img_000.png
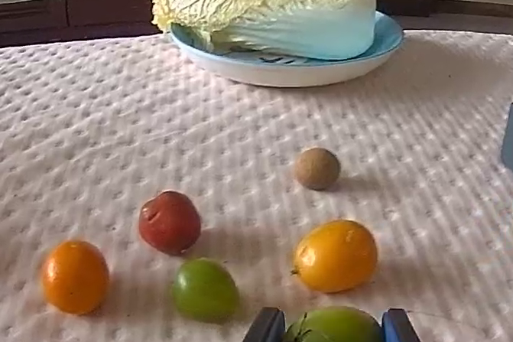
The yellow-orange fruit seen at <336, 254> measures 4 centimeters across.
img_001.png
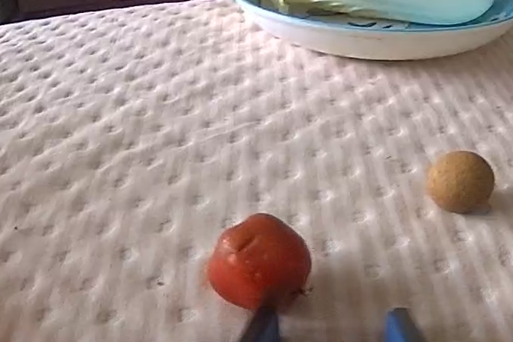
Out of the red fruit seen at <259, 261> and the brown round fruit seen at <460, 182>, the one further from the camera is the brown round fruit.
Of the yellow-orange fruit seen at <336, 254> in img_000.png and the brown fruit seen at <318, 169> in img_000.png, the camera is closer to the yellow-orange fruit.
